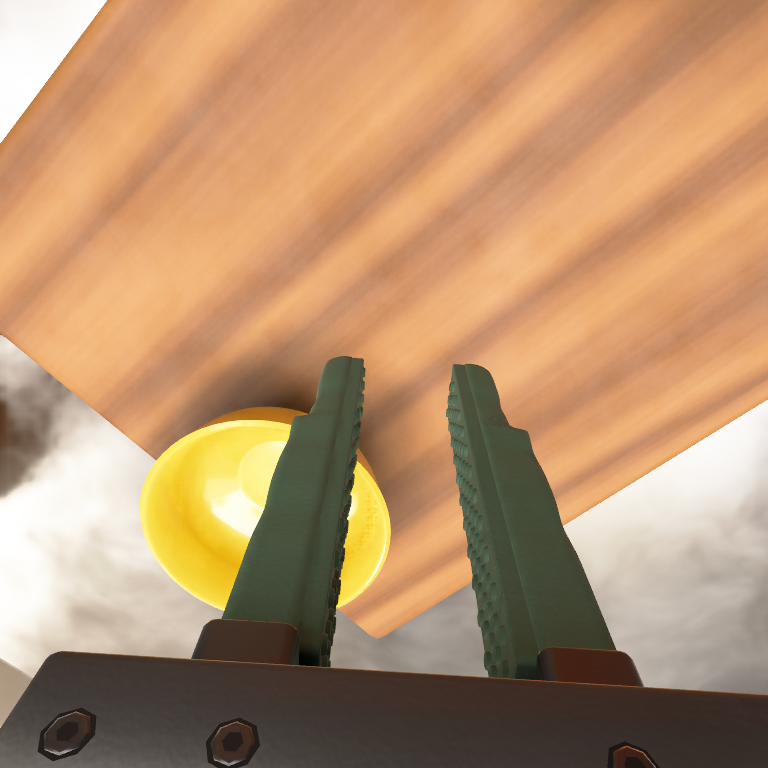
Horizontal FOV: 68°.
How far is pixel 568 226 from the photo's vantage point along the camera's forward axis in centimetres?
25.5

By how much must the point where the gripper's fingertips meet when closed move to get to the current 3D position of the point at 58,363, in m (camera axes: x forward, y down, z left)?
(0.124, -0.011, 0.175)

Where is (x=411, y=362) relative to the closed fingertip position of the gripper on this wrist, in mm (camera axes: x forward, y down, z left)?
(118, -12, -7)

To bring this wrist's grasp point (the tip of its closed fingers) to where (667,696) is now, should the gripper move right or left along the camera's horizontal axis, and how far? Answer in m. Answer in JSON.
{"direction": "right", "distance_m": 0.023}

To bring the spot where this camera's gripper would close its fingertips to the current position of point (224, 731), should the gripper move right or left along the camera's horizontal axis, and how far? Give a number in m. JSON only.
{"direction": "left", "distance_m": 0.021}

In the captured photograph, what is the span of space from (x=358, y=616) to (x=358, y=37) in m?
0.318

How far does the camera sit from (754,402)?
0.952 ft

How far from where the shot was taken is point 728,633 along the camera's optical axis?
40.0cm

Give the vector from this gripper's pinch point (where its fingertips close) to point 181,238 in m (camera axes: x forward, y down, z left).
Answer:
(0.095, -0.068, 0.101)

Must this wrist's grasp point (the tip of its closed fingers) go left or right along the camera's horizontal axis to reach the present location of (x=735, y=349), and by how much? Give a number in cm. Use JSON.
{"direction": "right", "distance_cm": 16.6}

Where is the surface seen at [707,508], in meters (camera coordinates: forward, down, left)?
(0.355, 0.078, -0.203)

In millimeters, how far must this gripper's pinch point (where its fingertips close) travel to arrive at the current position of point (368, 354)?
119

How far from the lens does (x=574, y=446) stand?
11.97 inches

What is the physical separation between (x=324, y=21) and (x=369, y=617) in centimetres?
32.5

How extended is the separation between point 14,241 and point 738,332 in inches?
13.72

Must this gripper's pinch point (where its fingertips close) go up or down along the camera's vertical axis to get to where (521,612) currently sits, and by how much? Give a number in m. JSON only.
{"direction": "down", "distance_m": 0.032}

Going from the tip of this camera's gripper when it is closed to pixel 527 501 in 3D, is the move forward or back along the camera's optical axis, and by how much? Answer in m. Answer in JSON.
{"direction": "back", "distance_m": 0.064}

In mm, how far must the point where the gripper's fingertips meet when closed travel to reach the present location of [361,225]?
117

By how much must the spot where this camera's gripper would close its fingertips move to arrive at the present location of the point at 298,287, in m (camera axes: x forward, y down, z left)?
(0.103, -0.047, 0.048)

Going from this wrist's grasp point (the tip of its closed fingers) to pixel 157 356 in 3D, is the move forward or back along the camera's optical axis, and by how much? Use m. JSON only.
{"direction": "forward", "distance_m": 0.120}
